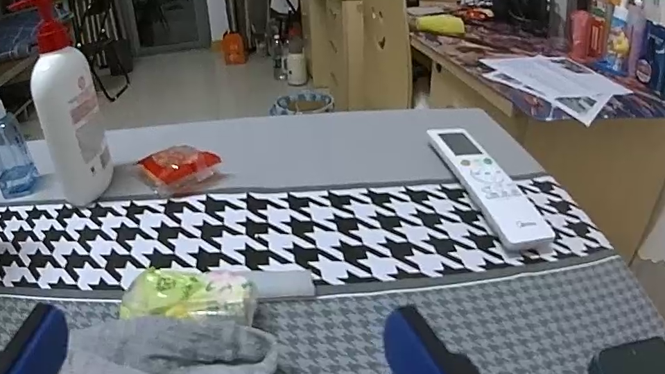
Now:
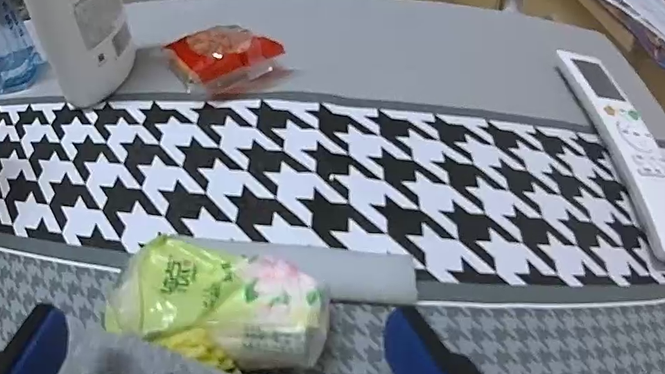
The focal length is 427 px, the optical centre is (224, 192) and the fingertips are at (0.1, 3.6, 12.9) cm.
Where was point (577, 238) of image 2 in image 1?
[437, 249]
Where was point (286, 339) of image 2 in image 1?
[232, 307]
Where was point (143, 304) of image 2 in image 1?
[146, 296]
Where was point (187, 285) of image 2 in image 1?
[170, 288]
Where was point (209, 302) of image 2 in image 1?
[185, 294]
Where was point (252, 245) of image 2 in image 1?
[207, 272]
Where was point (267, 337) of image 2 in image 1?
[220, 308]
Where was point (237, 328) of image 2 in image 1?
[203, 304]
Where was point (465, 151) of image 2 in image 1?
[349, 210]
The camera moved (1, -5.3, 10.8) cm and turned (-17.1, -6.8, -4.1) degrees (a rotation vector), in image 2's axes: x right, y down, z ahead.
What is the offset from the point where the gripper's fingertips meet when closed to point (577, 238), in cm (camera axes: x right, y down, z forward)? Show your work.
Same point in image 1: (437, 249)
Lens distortion: large, but it has little effect on this depth
Without the rotation = (437, 249) rotated by (17.1, 6.8, 4.1) degrees = (504, 138)
Shift in y = 138 - 238 = -100 px
Pixels from centre = 138 - 192 = -54 px
Depth = (focal length · move down - pixels from centre · move ahead) / shift = (427 · (-5.3) - (-54) · 10.8) / (-100) = (-2263.1 - (-583.2)) / (-100) = -1679.9 / (-100) = 16.8 cm
Right of the camera ≈ 18.9 cm
Down from the camera ≈ 2.5 cm
From the fingertips = (right, down, depth) - fingertips = (18.9, 2.5, 16.8) - (0.1, 3.6, 12.9) = (18.8, -1.1, 3.9) cm
Would closing now pinch that exact spot? no
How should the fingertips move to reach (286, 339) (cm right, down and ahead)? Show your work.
Same point in image 1: (232, 307)
Lens distortion: small
Without the rotation = (232, 307) rotated by (17.1, 6.8, 4.1) degrees = (279, 179)
Shift in y = 179 - 339 = -160 px
Pixels from centre = 179 - 192 = -13 px
Depth = (focal length · move down - pixels from centre · move ahead) / shift = (427 · (-5.3) - (-13) · 10.8) / (-160) = (-2263.1 - (-140.4)) / (-160) = -2122.7 / (-160) = 13.3 cm
Right of the camera ≈ 2.0 cm
Down from the camera ≈ 4.8 cm
From the fingertips = (right, down, depth) - fingertips = (2.0, 4.8, 13.3) - (0.1, 3.6, 12.9) = (1.9, 1.2, 0.4) cm
Would closing now pinch that exact spot? maybe
